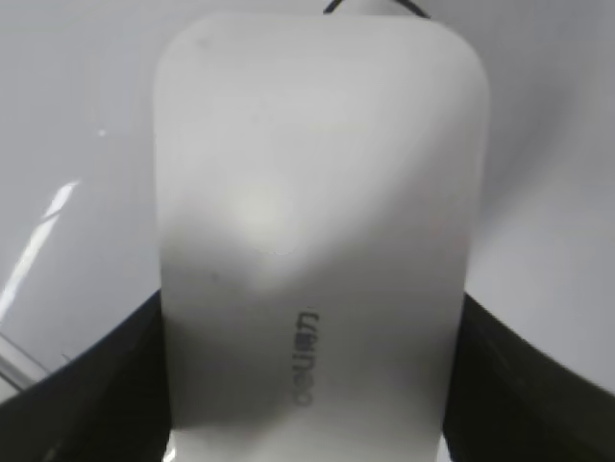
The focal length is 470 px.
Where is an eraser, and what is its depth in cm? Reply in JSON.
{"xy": [317, 242], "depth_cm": 9.0}
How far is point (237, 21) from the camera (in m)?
0.08
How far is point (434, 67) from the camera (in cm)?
8.5
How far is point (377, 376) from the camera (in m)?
0.10
